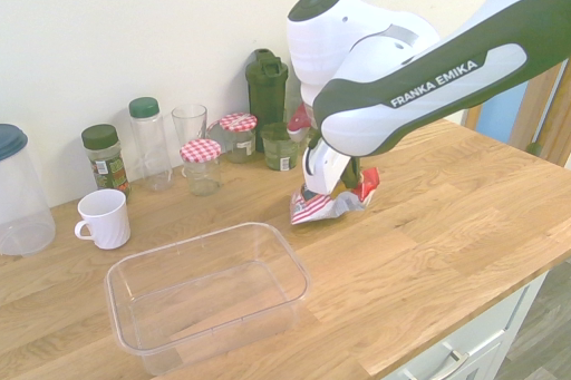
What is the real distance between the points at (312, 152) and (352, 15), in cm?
17.8
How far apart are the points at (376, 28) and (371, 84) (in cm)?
9.6
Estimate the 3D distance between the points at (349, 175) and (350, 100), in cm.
29.8
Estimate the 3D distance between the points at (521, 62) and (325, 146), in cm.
28.9
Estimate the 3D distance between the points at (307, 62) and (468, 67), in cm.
21.4
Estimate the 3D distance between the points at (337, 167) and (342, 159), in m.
0.018
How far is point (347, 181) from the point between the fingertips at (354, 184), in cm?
2.7
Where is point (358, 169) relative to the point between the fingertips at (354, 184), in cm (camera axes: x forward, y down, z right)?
-3.2, -2.2, -0.1
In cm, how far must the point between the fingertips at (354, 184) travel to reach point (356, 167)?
5.0
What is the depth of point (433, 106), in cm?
39.6
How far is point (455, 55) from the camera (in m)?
0.352
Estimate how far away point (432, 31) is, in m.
0.475
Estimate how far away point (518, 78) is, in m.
0.344
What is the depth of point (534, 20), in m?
0.309
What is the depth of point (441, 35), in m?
0.483
